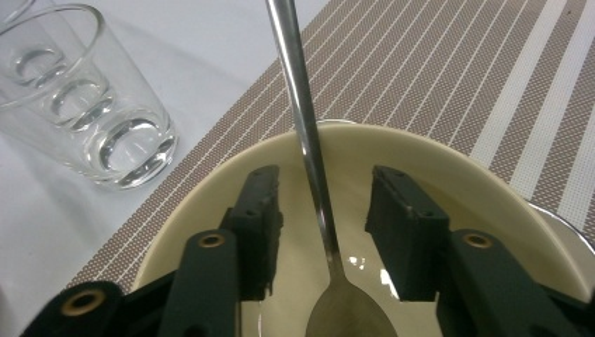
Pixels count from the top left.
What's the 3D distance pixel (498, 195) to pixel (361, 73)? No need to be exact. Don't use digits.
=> one hundred forty-eight millimetres
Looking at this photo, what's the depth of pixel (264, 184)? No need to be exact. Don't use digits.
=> eighty-five millimetres
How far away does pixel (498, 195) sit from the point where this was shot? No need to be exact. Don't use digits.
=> eighty-nine millimetres
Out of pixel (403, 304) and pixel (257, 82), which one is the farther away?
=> pixel (257, 82)
